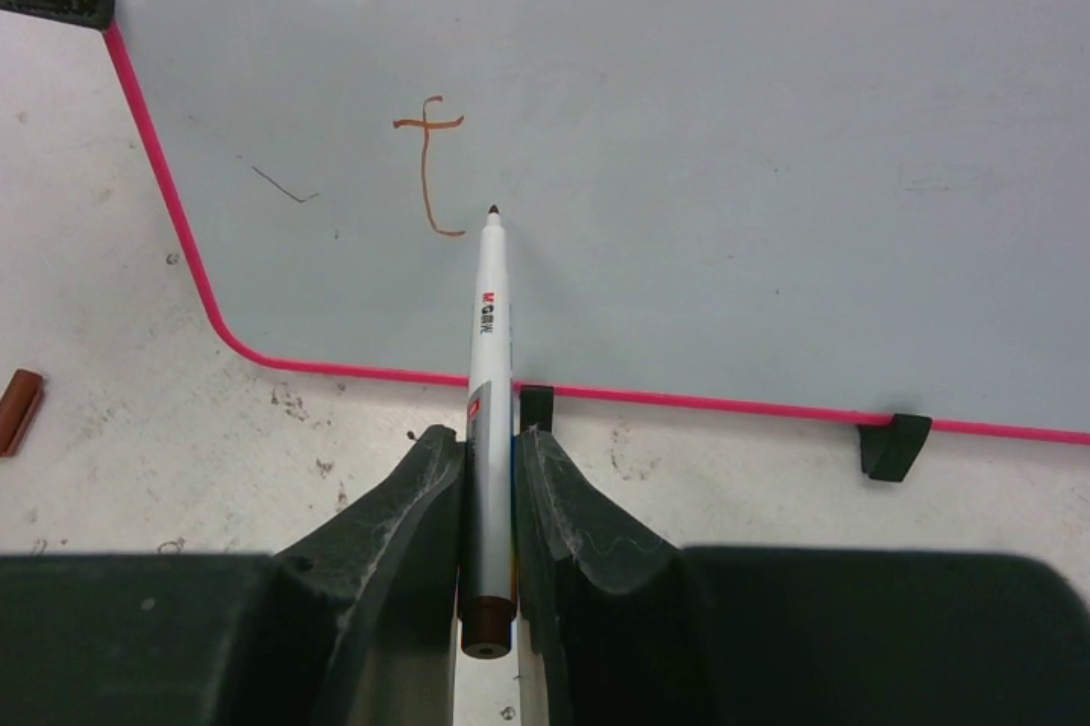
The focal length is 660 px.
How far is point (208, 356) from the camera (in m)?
0.306
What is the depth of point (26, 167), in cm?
34.9
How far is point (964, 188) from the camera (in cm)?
19.0
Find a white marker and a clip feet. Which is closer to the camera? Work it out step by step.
White marker: at (485, 325), depth ≈ 16.1 cm
Clip feet: at (895, 443), depth ≈ 25.0 cm
Comparison: 16.1 < 25.0
Closer to the camera: white marker
